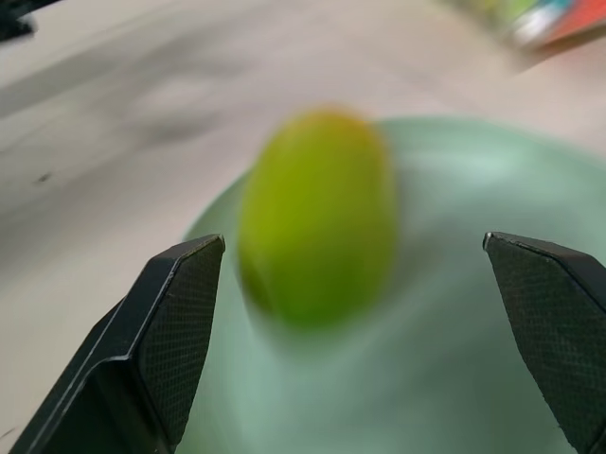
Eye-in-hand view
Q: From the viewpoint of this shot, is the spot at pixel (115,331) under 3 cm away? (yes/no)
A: no
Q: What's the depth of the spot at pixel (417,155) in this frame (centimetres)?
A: 19.7 cm
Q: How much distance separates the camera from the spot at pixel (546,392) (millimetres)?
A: 75 mm
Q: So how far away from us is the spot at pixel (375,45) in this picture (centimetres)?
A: 28.2 cm
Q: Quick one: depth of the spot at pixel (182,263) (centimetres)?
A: 7.5 cm
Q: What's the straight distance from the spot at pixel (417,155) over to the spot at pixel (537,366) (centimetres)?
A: 13.6 cm
